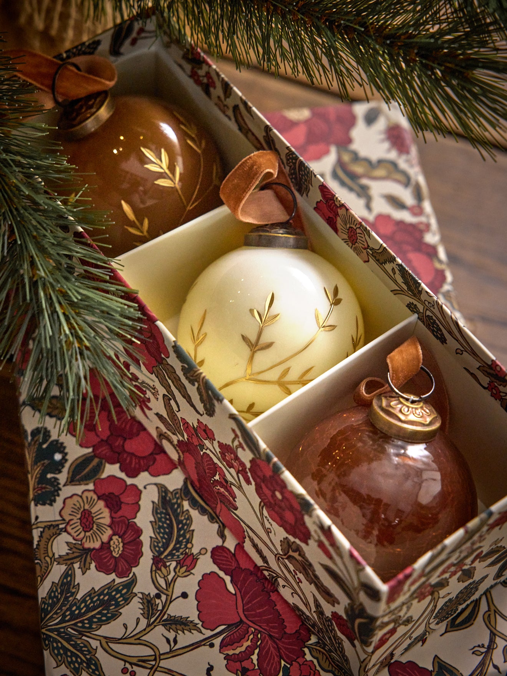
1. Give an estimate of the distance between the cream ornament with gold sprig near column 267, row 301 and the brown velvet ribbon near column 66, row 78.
14.5 centimeters
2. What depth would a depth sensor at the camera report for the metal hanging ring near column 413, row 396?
36.5 centimeters
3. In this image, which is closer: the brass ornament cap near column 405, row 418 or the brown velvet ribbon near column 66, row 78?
the brass ornament cap
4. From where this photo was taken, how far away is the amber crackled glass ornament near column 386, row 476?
34.3 centimeters
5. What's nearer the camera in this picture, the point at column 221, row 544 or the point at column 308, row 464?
the point at column 308, row 464
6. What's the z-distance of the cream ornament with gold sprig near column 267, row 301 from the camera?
38.1 centimeters
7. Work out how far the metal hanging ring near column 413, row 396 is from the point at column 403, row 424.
2.0 centimeters
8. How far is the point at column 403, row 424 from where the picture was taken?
34.9 centimeters
